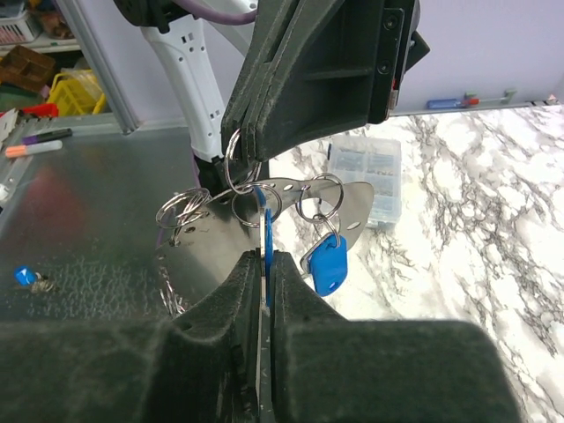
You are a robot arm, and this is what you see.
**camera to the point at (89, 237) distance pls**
About 636 millimetres.

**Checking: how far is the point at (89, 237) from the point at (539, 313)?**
About 758 millimetres.

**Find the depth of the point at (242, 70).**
About 120 millimetres.

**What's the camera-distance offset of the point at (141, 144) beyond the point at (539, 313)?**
About 290 millimetres.

